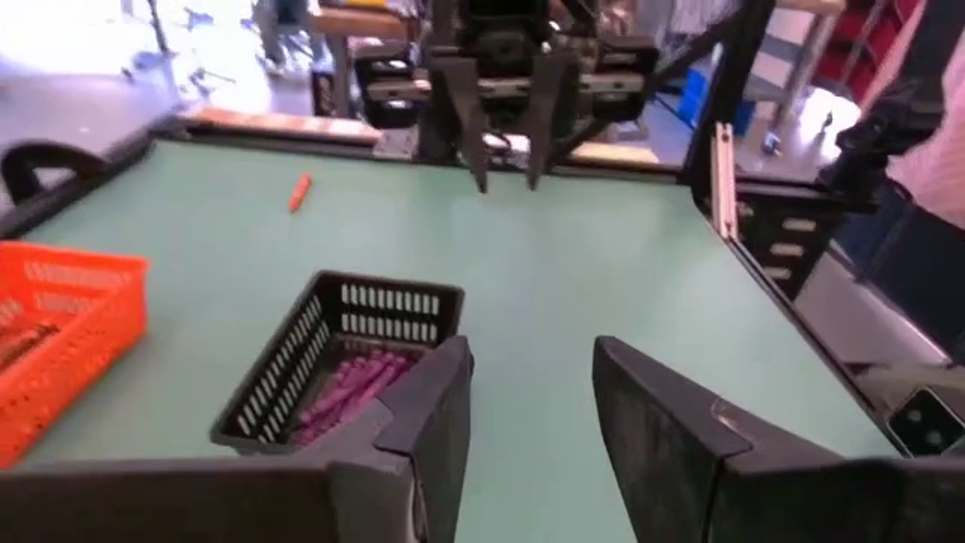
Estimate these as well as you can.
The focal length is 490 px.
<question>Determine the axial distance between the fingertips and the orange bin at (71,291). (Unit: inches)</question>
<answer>Depth-wise, along the approach, the orange bin lies in front of the fingers by 9 in.</answer>
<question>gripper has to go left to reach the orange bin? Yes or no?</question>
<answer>Yes.</answer>
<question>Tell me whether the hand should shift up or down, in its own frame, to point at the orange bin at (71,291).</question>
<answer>To aim directly at the orange bin at (71,291), the end effector must shift, in its own frame, down.</answer>
